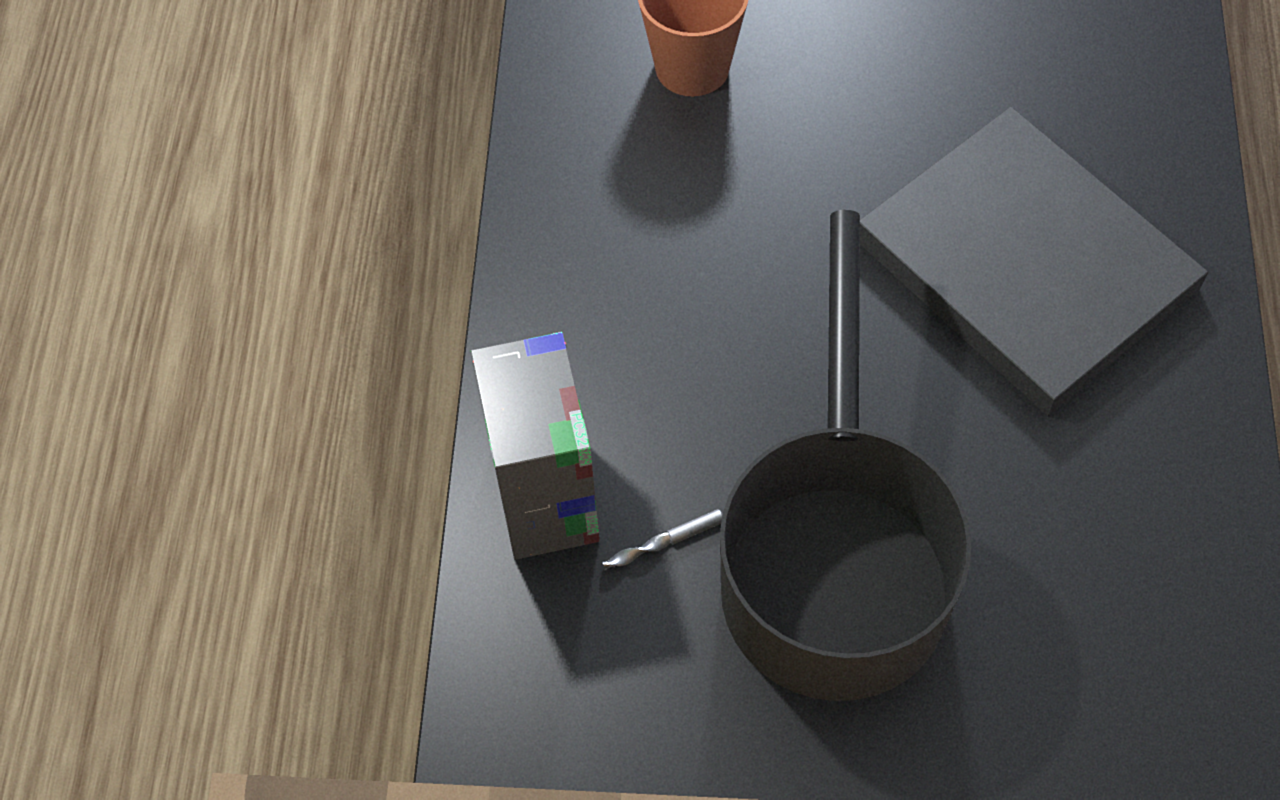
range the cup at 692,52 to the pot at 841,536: 0.42 m
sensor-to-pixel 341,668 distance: 2.07 m
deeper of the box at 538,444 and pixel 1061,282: Pixel 1061,282
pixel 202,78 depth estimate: 2.48 m
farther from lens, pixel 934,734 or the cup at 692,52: The cup at 692,52
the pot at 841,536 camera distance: 1.31 m
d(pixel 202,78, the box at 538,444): 1.49 m
